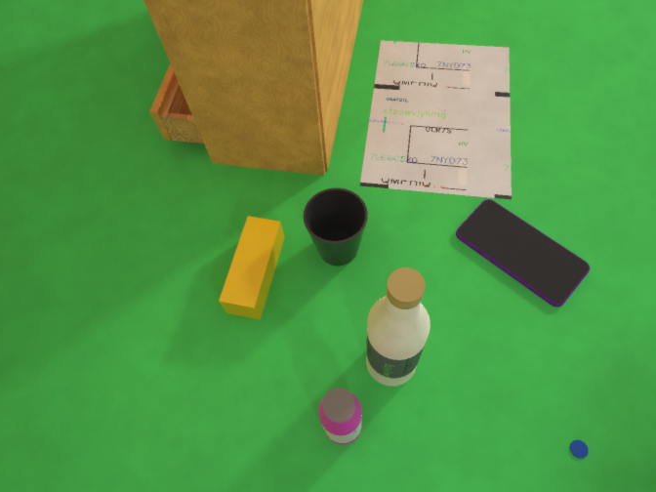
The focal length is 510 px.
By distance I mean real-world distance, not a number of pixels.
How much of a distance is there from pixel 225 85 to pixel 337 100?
198 millimetres

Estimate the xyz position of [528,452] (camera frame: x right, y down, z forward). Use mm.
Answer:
(219, 225, 562)

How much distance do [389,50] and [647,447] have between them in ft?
2.188

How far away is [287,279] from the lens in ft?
2.210

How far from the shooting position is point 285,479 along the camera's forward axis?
0.562 meters

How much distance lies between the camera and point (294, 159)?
2.381ft

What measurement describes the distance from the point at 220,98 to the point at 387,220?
0.887ft

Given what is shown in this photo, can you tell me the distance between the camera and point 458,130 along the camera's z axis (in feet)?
2.530

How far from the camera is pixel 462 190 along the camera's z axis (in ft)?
2.367

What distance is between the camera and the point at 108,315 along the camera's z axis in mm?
664

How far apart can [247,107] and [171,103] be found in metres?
0.160

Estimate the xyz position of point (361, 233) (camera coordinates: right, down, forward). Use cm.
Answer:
(4.0, -1.5, 61.4)

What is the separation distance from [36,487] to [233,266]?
0.330 m

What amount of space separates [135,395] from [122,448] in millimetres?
59

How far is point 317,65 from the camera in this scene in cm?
57.6

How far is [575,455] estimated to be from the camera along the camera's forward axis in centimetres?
55.6

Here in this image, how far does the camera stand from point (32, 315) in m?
0.670

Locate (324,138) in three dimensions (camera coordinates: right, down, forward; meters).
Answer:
(-0.005, -0.144, 0.685)
